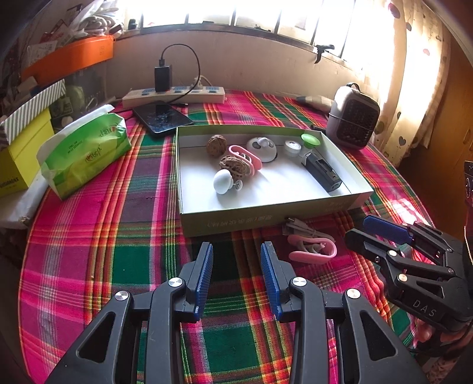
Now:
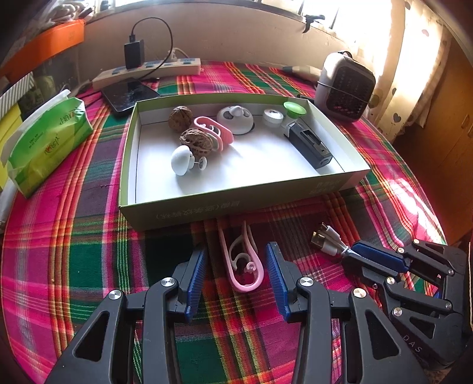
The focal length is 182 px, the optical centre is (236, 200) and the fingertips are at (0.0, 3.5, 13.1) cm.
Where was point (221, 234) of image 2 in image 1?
[256, 242]
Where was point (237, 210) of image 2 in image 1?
[268, 223]
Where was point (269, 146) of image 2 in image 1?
[289, 172]
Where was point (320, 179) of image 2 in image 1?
[331, 199]
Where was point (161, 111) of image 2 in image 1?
[199, 137]
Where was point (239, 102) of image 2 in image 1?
[264, 134]
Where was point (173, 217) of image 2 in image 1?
[221, 226]
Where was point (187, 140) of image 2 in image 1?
[226, 165]
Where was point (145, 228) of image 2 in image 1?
[194, 234]
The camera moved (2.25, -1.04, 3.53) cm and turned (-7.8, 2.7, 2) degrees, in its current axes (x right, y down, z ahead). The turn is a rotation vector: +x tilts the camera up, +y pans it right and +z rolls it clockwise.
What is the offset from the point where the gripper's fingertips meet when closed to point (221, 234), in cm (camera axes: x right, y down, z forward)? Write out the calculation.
In image 1: (256, 242)
Lens distortion: small
With the camera's turn undone = (256, 242) rotated by (7.8, -2.7, -2) degrees = (248, 216)
Disparity in x = 248 - 221 = 27 px
Pixels from centre = 248 - 236 = 12 px
Depth = (focal length × move right - pixels from centre × move ahead) / disparity = (182 × 2.25 - 12 × 3.53) / 27 = (409.5 - 42.36) / 27 = 367.14 / 27 = 13.6 cm
Right of the camera = (x - centre x) × depth / focal length = (221 - 236) × 13.6 / 182 = -1.1 cm
Down from the camera = (y - centre y) × depth / focal length = (234 - 200) × 13.6 / 182 = 2.5 cm
From the fingertips = (right, down, depth) - fingertips = (-1.1, 2.5, 13.6) - (0.0, 3.5, 13.1) = (-1.1, -1.0, 0.5) cm
Between the fingers? maybe
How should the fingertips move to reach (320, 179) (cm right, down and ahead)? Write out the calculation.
In image 1: (331, 199)
Lens distortion: too large to triangulate
Depth by eye ≈ 14.0 cm
Right of the camera ≈ 7.0 cm
Down from the camera ≈ -1.8 cm
From the fingertips = (right, down, depth) - fingertips = (7.0, -1.8, 14.0) - (0.0, 3.5, 13.1) = (7.0, -5.3, 0.9) cm
Between the fingers? no
